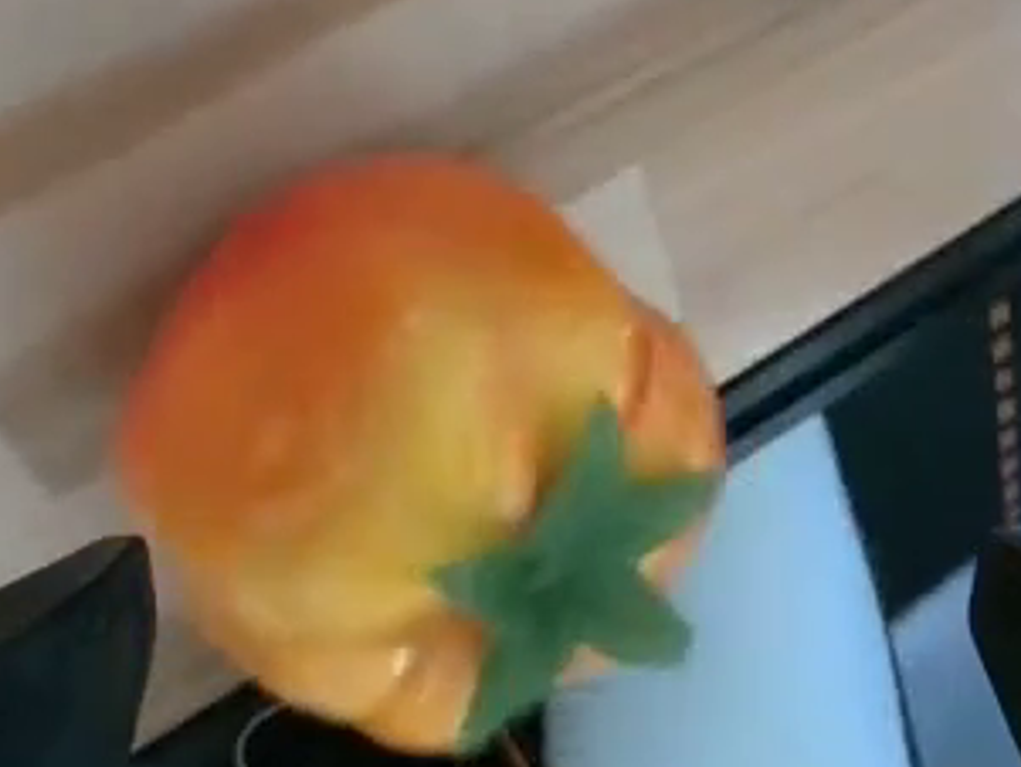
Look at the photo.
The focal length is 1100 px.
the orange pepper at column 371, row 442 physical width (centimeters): 7.4
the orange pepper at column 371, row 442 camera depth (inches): 4.7
